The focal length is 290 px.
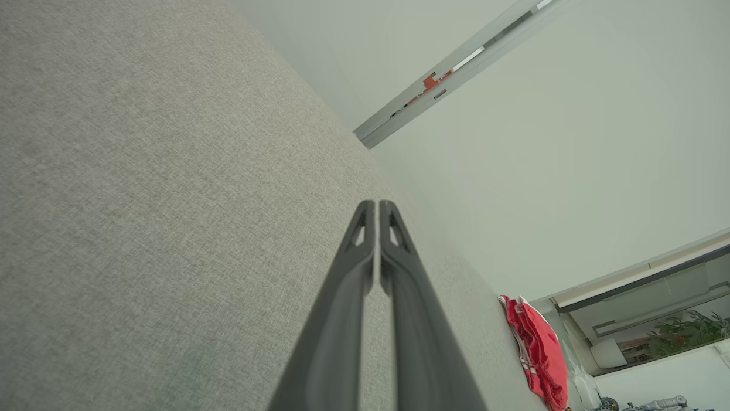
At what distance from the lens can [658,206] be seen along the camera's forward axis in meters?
0.834

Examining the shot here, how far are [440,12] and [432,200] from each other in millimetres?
514

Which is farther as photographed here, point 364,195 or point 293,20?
point 293,20

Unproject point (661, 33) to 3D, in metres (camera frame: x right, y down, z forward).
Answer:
(0.659, -0.381, 0.571)

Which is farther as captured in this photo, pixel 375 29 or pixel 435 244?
pixel 375 29

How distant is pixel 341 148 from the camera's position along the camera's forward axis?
0.384m

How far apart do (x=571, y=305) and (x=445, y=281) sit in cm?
443.7

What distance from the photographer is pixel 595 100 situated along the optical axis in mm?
674

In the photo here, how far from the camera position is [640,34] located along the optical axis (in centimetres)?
57.9

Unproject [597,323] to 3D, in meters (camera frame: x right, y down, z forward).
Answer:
(3.110, 1.578, 3.722)

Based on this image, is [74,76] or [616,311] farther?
[616,311]

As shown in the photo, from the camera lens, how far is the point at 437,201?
35.84 inches

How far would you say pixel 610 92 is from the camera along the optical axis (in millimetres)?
659

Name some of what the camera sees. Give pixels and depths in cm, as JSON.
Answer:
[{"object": "red garment", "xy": [541, 355], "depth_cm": 52.8}]

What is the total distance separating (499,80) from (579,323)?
454.3 centimetres

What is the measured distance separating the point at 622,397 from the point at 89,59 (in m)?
4.368

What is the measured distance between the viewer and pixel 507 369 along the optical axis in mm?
456

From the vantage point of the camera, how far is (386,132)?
2.579 feet
